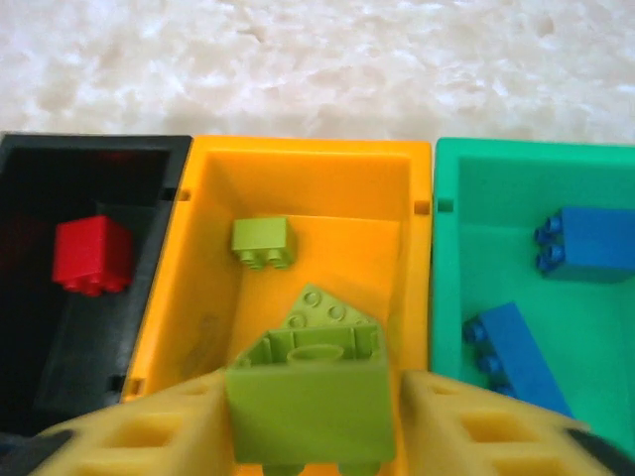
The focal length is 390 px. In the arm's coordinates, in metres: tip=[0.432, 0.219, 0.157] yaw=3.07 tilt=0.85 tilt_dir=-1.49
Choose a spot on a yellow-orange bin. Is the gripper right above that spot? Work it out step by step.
Yellow-orange bin: at (353, 197)
Spot straight below the gripper: (320, 389)
Offset right in the picture ~ 0.004 m
Offset up in the picture ~ 0.105 m
Picture right, in the arm's axes = (cos(yaw), sin(yaw)) = (cos(3.07), sin(3.07)) = (-0.997, 0.072)
Picture up, in the arm's axes = (-sin(yaw), cos(yaw)) = (-0.072, -0.997)
Move = offset right * picture right + offset up * picture up = 0.004 * (-0.997, 0.072) + 0.105 * (-0.072, -0.997) = (-0.012, -0.104) m
Target = tip + move = (0.432, 0.219) + (-0.012, -0.104) = (0.420, 0.115) m
Distance to move = sqrt((-0.012)**2 + (-0.104)**2) = 0.105 m
Lined up (within 0.02 m)? 0.105 >= 0.02, so no
